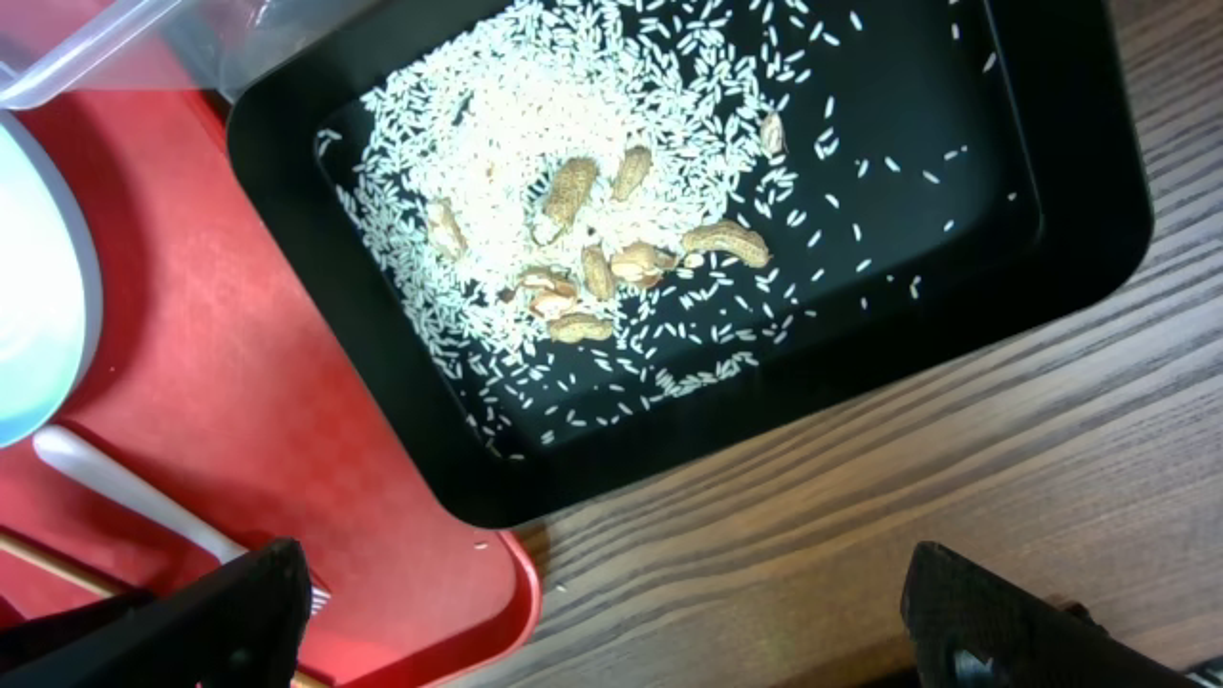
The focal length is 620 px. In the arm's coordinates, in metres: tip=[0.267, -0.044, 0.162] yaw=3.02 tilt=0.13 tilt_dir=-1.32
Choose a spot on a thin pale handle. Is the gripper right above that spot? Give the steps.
Thin pale handle: at (65, 451)
Spot straight below the gripper: (628, 305)
Gap right in the picture ≈ -0.268 m
Gap up in the picture ≈ -0.076 m
Picture right, in the arm's axes = (cos(yaw), sin(yaw)) = (cos(3.02), sin(3.02)) = (-0.993, 0.121)
Picture up, in the arm's axes = (-sin(yaw), cos(yaw)) = (-0.121, -0.993)
Move = gap right · picture right + gap up · picture up = -0.268 · (-0.993, 0.121) + (-0.076) · (-0.121, -0.993) = (0.275, 0.043) m
New position = tip + move = (0.267, -0.044) + (0.275, 0.043) = (0.542, -0.001) m
Length of the move = √(0.275² + 0.043²) = 0.278 m
Lined up (within 0.02 m)? 0.278 ≥ 0.02, so no
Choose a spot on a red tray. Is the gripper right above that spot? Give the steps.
Red tray: at (222, 400)
Spot straight below the gripper: (628, 305)
Gap right in the picture ≈ -0.188 m
Gap up in the picture ≈ -0.049 m
Picture right, in the arm's axes = (cos(yaw), sin(yaw)) = (cos(3.02), sin(3.02)) = (-0.993, 0.121)
Picture up, in the arm's axes = (-sin(yaw), cos(yaw)) = (-0.121, -0.993)
Move = gap right · picture right + gap up · picture up = -0.188 · (-0.993, 0.121) + (-0.049) · (-0.121, -0.993) = (0.193, 0.026) m
New position = tip + move = (0.267, -0.044) + (0.193, 0.026) = (0.460, -0.018) m
Length of the move = √(0.193² + 0.026²) = 0.195 m
Lined up (within 0.02 m)? 0.195 ≥ 0.02, so no
